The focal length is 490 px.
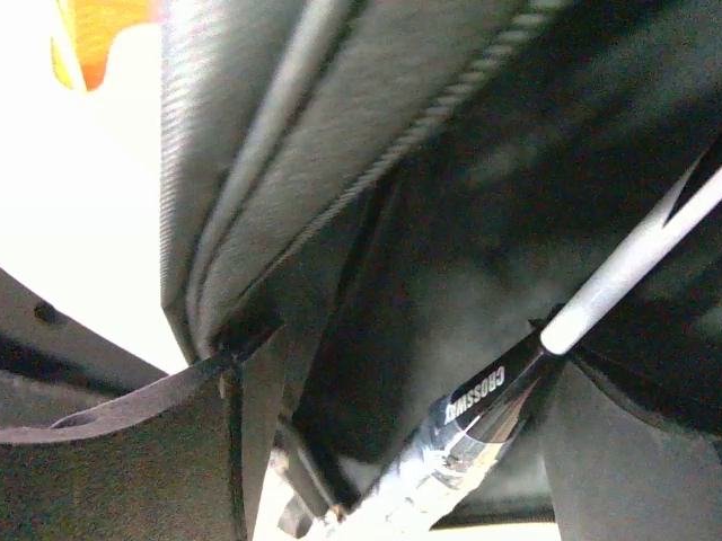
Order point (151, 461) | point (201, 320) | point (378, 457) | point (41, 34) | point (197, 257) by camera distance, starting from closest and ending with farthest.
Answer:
point (151, 461), point (197, 257), point (201, 320), point (378, 457), point (41, 34)

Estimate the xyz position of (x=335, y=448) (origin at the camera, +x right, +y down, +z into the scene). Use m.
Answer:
(-0.009, 0.065, 0.179)

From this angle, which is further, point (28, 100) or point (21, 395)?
point (28, 100)

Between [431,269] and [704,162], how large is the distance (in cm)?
8.6

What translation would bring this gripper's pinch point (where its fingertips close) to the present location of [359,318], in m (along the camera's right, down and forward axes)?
(-0.014, -0.002, 0.017)

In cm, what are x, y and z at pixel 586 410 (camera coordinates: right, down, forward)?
(4.5, 2.8, 9.3)

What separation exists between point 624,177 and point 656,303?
30mm

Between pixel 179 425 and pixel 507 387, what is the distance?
6.6 centimetres

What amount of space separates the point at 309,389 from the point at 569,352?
100 millimetres

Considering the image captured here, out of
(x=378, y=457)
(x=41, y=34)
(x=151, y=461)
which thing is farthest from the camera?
(x=41, y=34)

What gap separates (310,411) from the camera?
7.09 inches

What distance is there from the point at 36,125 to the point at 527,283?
0.502 m

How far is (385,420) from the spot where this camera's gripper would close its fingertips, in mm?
40

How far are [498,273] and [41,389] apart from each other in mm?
126

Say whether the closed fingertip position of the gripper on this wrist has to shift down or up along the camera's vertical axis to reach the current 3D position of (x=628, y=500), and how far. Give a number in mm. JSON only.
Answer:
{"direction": "down", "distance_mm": 20}

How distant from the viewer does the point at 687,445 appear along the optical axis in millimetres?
58

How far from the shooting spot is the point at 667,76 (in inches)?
3.87

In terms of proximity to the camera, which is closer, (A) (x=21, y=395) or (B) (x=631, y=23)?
(B) (x=631, y=23)

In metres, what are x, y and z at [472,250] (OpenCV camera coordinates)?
(0.034, -0.006, 0.147)

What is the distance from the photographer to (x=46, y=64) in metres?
0.472

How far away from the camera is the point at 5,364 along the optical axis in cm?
13.3

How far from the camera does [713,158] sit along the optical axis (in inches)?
3.01

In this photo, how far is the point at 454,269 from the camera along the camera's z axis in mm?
150

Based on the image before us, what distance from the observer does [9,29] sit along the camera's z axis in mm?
464

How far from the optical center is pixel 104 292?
0.526 meters

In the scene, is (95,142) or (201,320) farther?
(95,142)

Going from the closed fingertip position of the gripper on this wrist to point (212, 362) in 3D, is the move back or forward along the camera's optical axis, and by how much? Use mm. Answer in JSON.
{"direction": "back", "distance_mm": 40}
